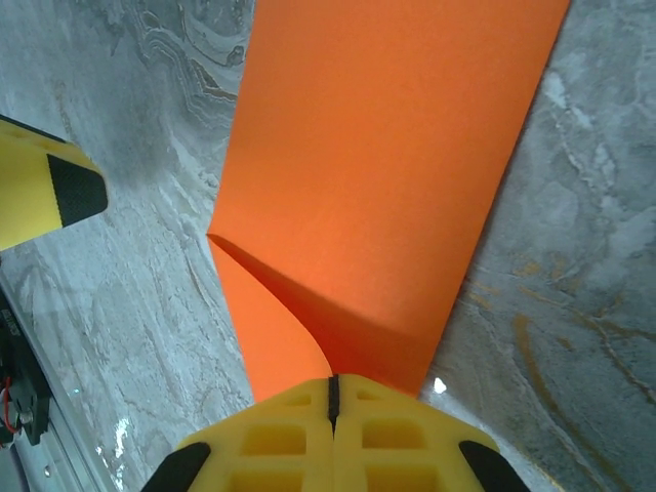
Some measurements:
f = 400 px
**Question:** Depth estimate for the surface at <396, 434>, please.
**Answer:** approximately 72 mm

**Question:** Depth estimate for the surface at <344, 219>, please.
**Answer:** approximately 115 mm

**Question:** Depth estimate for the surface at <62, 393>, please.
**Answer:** approximately 315 mm

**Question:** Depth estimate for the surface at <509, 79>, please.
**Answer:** approximately 84 mm

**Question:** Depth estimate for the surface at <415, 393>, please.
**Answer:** approximately 105 mm

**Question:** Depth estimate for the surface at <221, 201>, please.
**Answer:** approximately 153 mm

